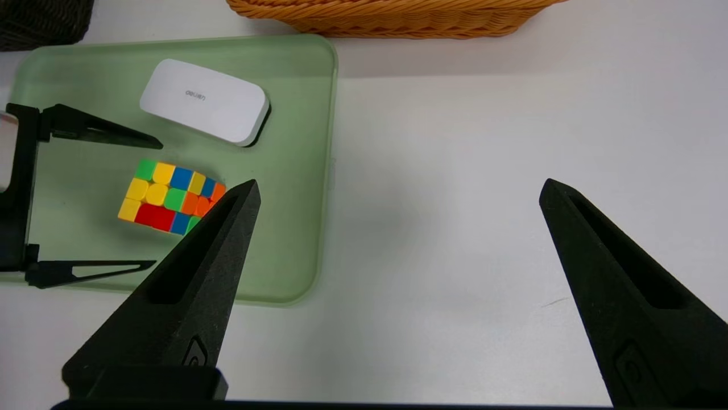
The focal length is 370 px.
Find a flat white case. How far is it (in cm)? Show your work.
Pixel: (204, 102)
Opposite edges: (194, 129), (216, 71)
Size in the image = √((216 - 194)² + (129 - 71)²) = 62 px
Actual size ≈ 6.1 cm
Depth = focal length · actual size / size in the image = 370 · 6.1 / 62 = 36.4 cm
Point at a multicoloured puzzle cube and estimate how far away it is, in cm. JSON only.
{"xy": [170, 197], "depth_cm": 30.6}
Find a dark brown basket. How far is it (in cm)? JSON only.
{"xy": [39, 22], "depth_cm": 38.7}
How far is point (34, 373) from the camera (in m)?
0.354
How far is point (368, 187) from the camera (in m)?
0.343
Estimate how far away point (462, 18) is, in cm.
31.8
